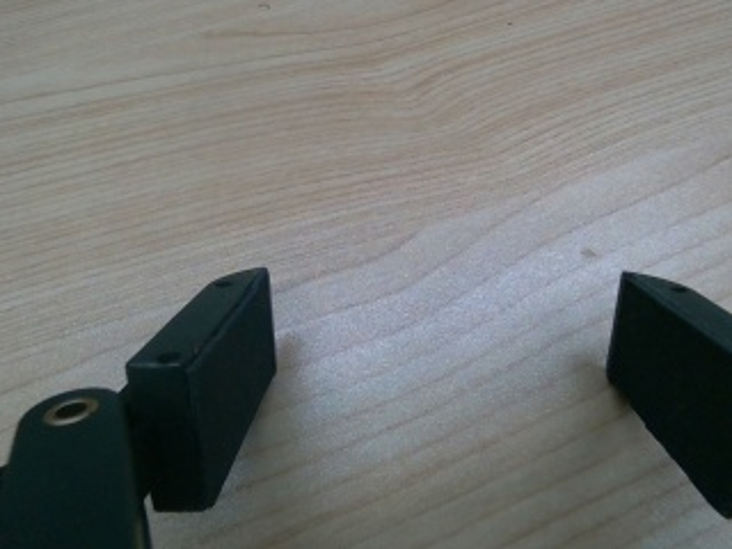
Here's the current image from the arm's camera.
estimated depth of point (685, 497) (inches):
3.8
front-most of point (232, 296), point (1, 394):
point (232, 296)
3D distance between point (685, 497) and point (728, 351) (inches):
2.0
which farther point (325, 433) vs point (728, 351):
point (325, 433)
